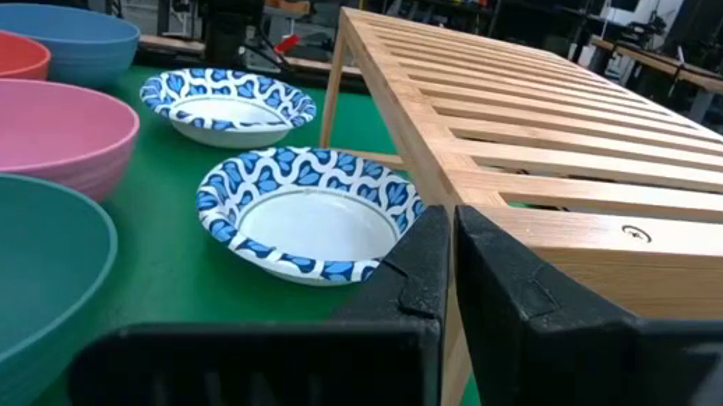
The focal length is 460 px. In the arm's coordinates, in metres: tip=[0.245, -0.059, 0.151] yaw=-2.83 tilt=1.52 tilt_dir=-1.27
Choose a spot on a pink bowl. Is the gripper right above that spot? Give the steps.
Pink bowl: pixel (53, 131)
Going straight down, the gripper lands at: (460, 236)
Gap right in the image ≈ -0.289 m
Gap up in the image ≈ 0.261 m
Image right, in the arm's axes = (cos(yaw), sin(yaw)) = (cos(-2.83), sin(-2.83)) = (-0.952, -0.307)
Image up, in the arm's axes = (-sin(yaw), cos(yaw)) = (0.307, -0.952)
Move = gap right × image right + gap up × image up = -0.289 × (-0.952, -0.307) + 0.261 × (0.307, -0.952) = (0.355, -0.160) m
New position = tip + move = (0.245, -0.059) + (0.355, -0.160) = (0.600, -0.219) m
Distance to move = √(0.355² + (-0.160)²) = 0.389 m
Lined up (within 0.02 m)? 0.389 ≥ 0.02, so no
